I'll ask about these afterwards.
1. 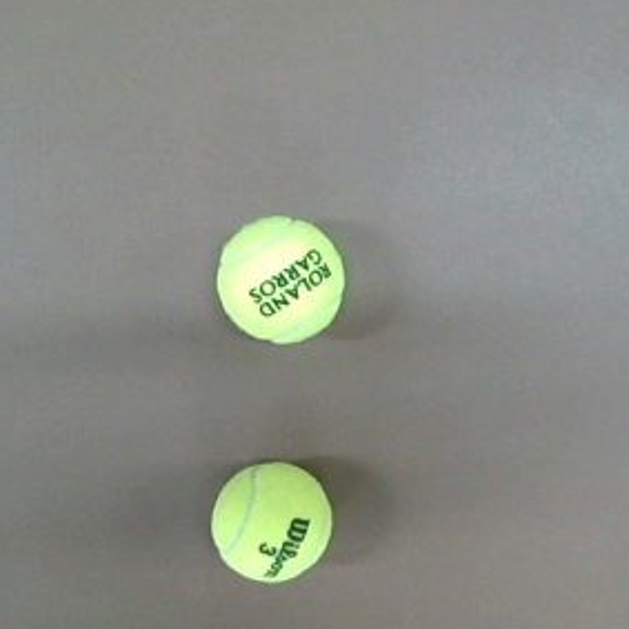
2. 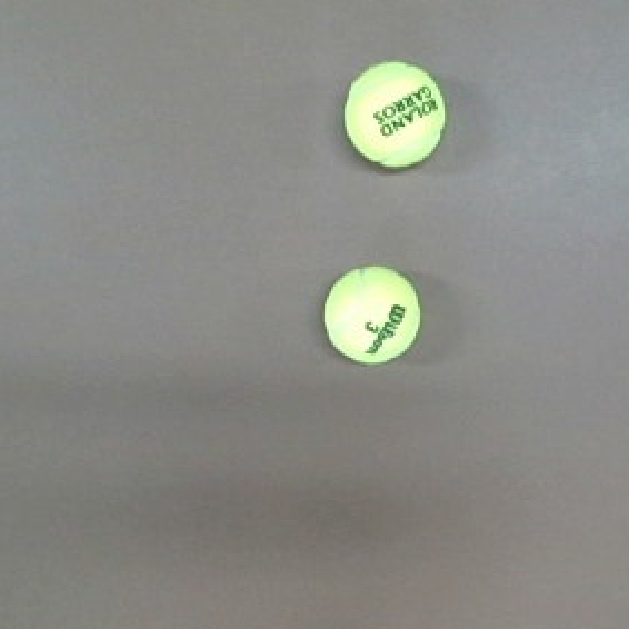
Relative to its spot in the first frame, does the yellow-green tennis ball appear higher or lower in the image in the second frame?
Higher.
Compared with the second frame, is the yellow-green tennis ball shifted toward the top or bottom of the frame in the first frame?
Bottom.
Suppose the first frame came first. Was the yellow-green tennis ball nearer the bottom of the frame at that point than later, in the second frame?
Yes.
